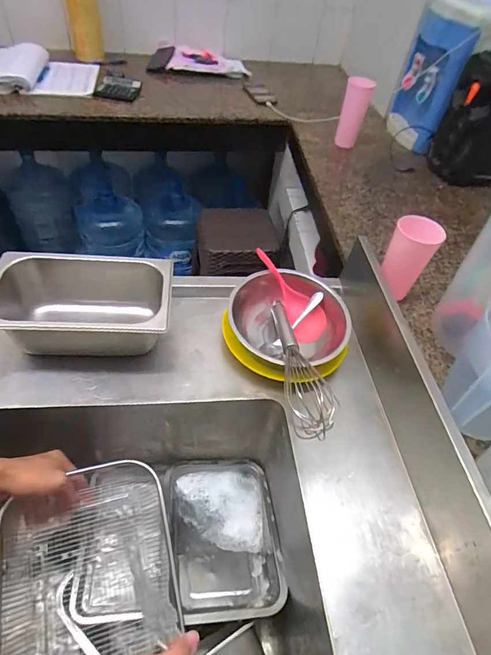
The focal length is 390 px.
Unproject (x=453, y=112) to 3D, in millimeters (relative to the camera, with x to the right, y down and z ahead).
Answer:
(589, -606, 1109)

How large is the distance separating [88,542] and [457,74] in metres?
1.445

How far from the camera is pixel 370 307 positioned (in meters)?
0.773

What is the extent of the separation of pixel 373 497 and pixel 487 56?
1.080 m

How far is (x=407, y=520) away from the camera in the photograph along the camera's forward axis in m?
0.517

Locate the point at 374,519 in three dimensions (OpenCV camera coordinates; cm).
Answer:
(16.8, 24.9, 51.0)

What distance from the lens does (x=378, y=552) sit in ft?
1.596

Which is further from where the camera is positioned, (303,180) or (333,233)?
(303,180)

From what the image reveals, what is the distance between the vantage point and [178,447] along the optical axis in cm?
72.5

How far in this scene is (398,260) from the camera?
2.319ft

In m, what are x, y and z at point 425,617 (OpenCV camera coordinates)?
(0.205, 0.330, 0.447)

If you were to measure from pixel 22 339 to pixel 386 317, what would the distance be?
0.637m

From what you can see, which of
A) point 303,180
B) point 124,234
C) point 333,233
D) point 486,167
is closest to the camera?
point 333,233

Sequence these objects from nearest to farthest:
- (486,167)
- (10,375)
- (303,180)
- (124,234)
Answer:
(10,375)
(486,167)
(303,180)
(124,234)

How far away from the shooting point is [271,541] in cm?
68.4

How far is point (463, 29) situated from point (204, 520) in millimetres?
1372

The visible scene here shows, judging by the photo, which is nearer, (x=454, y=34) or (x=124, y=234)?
(x=454, y=34)

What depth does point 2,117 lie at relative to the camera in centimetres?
113.8

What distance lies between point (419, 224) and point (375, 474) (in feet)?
1.378

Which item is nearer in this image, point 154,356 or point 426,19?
point 154,356

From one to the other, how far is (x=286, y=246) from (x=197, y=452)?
0.881 metres

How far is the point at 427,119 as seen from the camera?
1.222 metres

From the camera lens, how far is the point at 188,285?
0.745 metres
